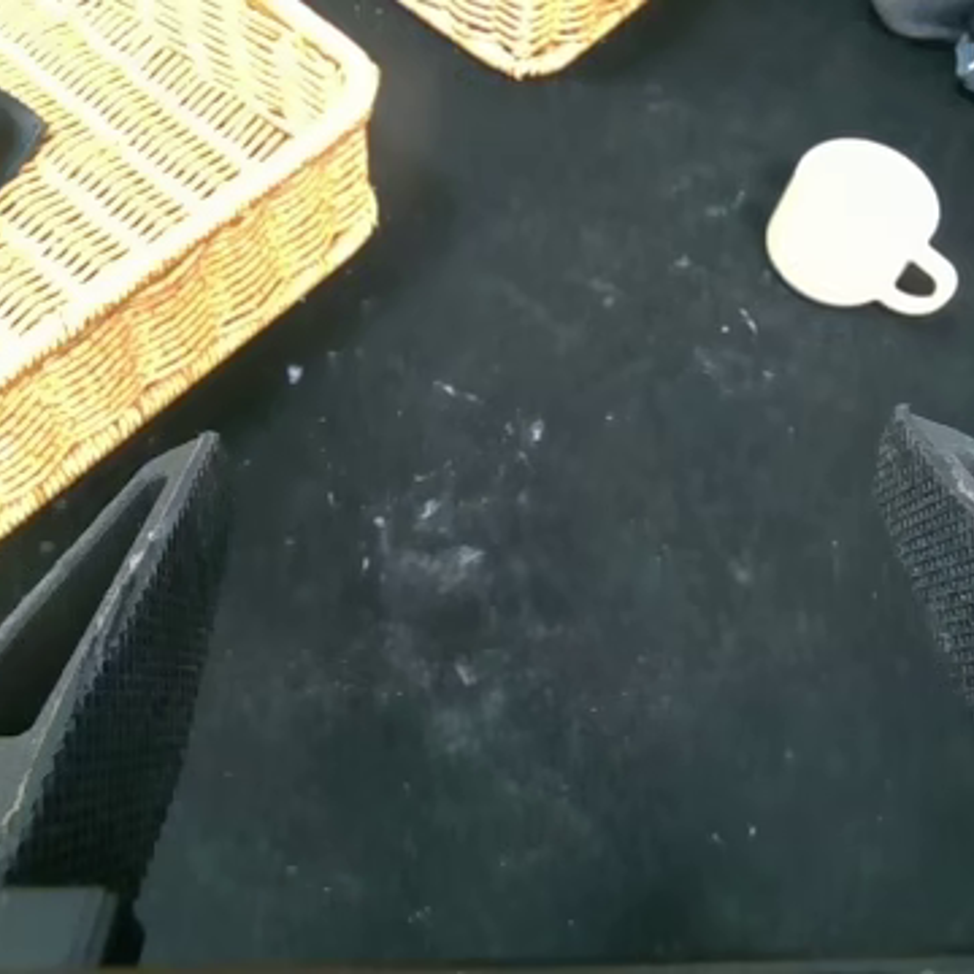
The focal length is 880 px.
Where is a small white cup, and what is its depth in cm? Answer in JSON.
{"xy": [856, 223], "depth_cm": 32.8}
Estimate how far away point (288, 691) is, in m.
0.27
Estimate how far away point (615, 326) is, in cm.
34.0
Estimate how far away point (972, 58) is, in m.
0.39
